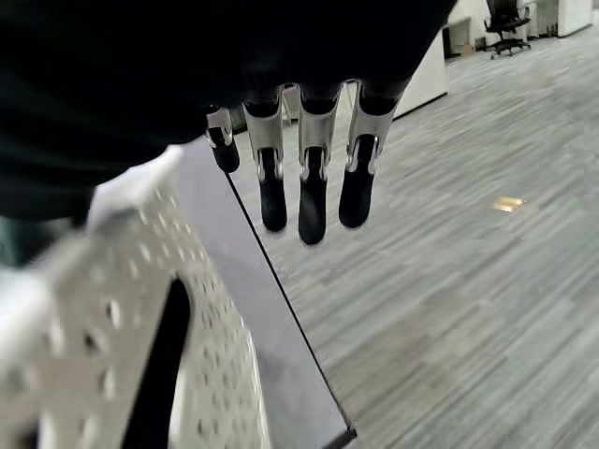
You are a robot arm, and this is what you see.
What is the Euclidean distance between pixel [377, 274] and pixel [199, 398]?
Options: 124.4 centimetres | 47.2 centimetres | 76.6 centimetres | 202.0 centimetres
124.4 centimetres
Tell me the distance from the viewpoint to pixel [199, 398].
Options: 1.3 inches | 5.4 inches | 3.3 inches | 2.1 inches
5.4 inches
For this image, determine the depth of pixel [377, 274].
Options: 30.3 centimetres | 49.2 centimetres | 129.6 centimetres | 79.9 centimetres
129.6 centimetres
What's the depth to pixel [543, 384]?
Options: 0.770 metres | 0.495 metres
0.770 metres
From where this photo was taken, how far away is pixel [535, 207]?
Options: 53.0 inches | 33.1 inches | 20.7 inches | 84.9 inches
53.0 inches
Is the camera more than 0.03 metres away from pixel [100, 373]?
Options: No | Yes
Yes
